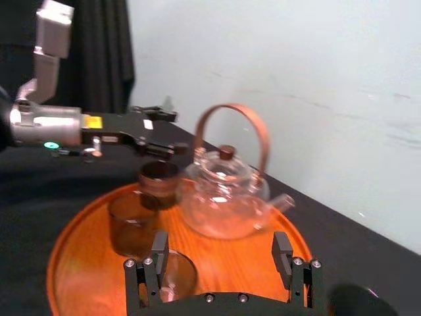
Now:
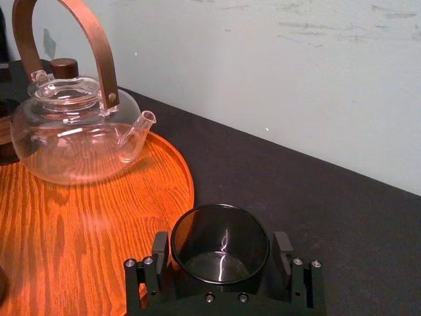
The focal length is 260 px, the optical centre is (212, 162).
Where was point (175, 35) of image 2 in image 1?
[288, 124]
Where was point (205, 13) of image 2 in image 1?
[319, 114]
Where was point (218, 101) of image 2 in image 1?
[317, 181]
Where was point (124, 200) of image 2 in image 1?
[252, 258]
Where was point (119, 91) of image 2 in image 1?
[254, 170]
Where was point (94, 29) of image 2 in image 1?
[262, 136]
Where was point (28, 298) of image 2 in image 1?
out of view
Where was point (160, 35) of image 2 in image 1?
[274, 121]
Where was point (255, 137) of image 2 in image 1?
[349, 220]
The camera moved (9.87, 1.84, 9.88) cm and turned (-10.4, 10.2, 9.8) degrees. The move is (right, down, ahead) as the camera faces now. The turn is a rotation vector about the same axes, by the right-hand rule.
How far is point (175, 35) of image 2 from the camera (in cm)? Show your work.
Match in image 1: (288, 124)
Lens distortion: small
Without the rotation = (288, 124) rotated by (10.4, -10.2, -9.8) degrees = (231, 67)
Shift in x = 231 - 175 = 56 px
Pixels from centre = 231 - 212 = 19 px
Depth = (focal length × move right - pixels from centre × move ahead) / shift = (260 × 9.87 - 19 × 9.88) / 56 = (2566.2 - 187.72) / 56 = 2378.48 / 56 = 42.5 cm
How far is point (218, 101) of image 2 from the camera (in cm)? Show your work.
Match in image 1: (317, 181)
Lens distortion: small
Without the rotation = (317, 181) rotated by (10.4, -10.2, -9.8) degrees = (265, 120)
Shift in x = 265 - 218 = 47 px
Pixels from centre = 265 - 212 = 53 px
Depth = (focal length × move right - pixels from centre × move ahead) / shift = (260 × 9.87 - 53 × 9.88) / 47 = (2566.2 - 523.64) / 47 = 2042.56 / 47 = 43.5 cm
